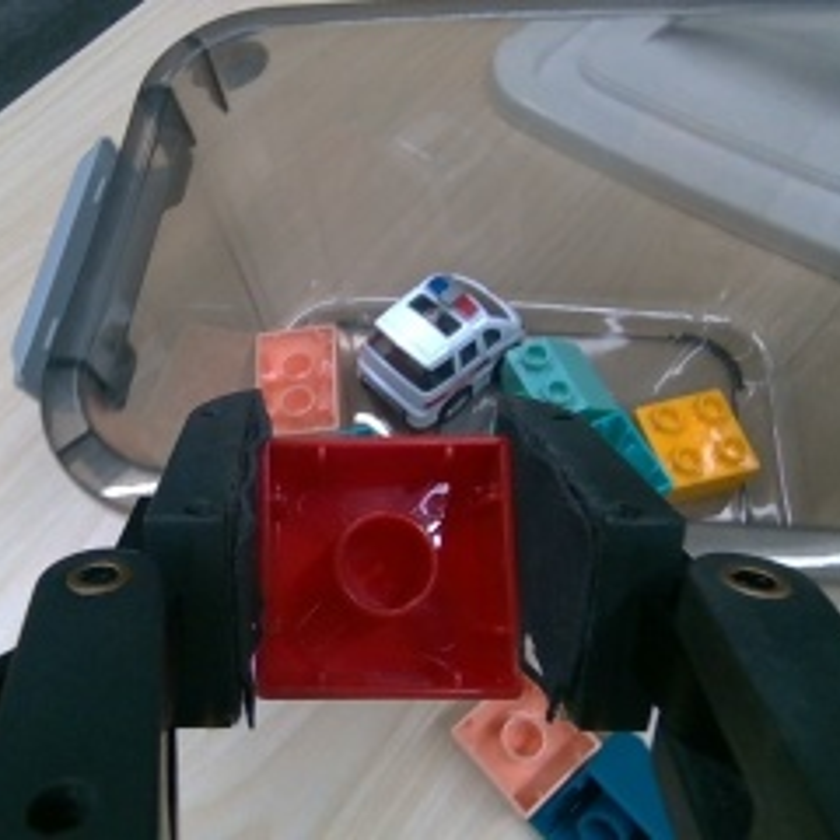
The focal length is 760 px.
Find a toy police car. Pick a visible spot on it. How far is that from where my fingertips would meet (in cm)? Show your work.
Where the fingertips would meet: at (379, 470), depth ≈ 11.4 cm
Toy police car: at (442, 341), depth ≈ 26.9 cm
Ahead = object depth − fingertip depth = 26.9 − 11.4 = 15.5 cm
Right of the fingertips ≈ 3.6 cm
Down from the fingertips ≈ -3.6 cm
Distance = √(ahead² + right² + down²) = √(15.5² + 3.6² + (-3.6)²) = 16.3 cm
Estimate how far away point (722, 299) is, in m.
0.310
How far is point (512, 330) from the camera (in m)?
0.286
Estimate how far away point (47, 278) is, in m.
0.214
